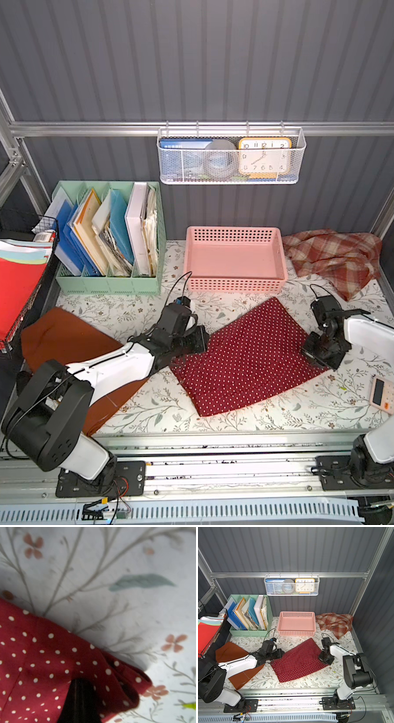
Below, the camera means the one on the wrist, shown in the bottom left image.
From the camera's viewpoint, the farther of point (17, 711) and point (162, 627) is point (17, 711).
Of the hem at (123, 684) and point (157, 711), the camera is farther from point (157, 711).
The range from the camera to point (46, 637) is 7.7 cm.
